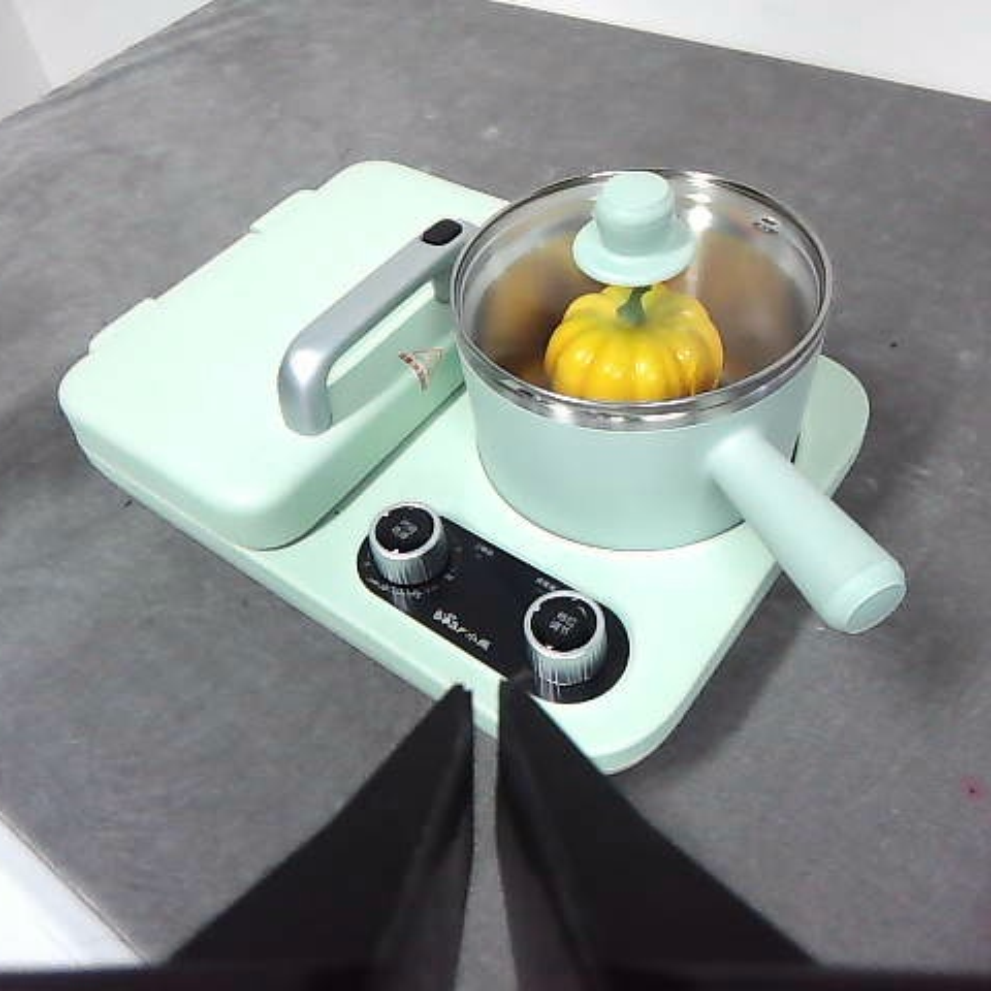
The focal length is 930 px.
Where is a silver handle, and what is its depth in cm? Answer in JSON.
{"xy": [345, 341], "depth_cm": 42.4}
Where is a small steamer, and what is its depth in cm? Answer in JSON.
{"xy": [672, 465], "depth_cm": 36.8}
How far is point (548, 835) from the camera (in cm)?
8.4
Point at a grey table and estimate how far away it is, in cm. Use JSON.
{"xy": [961, 684], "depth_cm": 41.5}
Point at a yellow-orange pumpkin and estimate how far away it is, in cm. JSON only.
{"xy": [634, 347], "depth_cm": 42.2}
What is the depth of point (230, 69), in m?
0.891
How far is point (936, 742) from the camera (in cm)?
39.9
